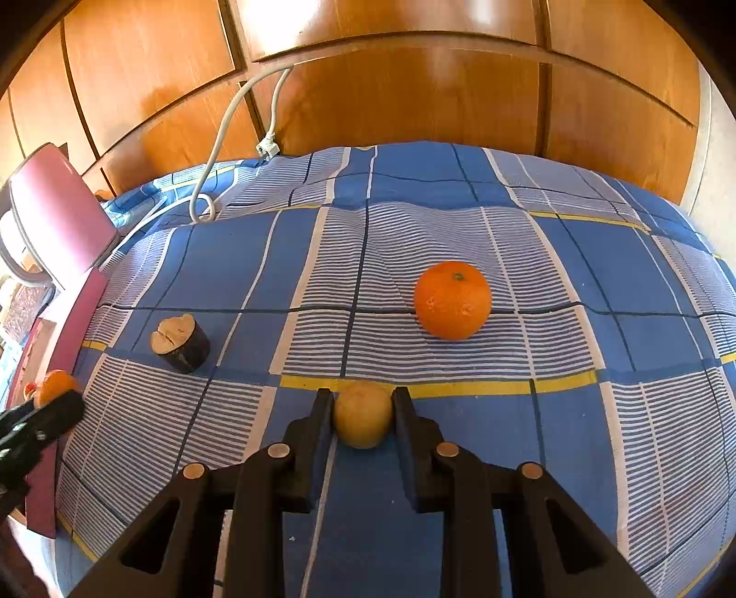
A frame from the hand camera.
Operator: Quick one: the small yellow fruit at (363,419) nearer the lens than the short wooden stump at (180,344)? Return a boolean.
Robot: True
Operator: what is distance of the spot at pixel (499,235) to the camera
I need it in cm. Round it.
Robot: Maybe 18cm.
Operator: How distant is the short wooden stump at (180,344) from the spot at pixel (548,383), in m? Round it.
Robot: Best guess: 0.20m.
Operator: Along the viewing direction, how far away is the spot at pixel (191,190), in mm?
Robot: The spot at pixel (191,190) sits about 356mm away.
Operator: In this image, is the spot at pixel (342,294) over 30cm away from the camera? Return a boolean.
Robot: False
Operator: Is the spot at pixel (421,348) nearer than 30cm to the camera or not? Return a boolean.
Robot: True
